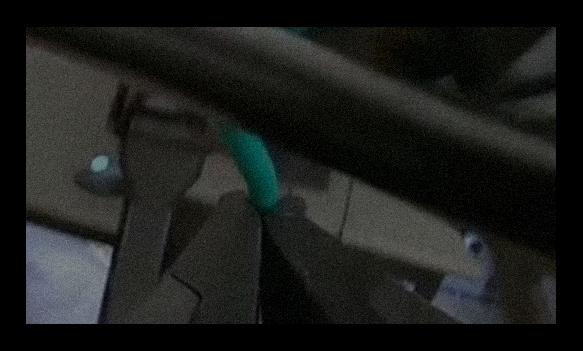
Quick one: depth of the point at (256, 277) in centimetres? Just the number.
7.8

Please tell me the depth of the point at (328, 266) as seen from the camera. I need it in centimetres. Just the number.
7.9

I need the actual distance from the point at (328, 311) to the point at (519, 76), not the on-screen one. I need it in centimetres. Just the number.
6.2

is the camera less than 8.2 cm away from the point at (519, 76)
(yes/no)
no

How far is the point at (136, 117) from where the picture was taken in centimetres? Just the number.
49.6

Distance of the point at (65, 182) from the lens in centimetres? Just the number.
86.0

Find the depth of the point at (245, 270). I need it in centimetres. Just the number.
7.8

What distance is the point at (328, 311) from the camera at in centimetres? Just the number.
6.9

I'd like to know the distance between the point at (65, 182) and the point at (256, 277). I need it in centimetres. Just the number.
84.2

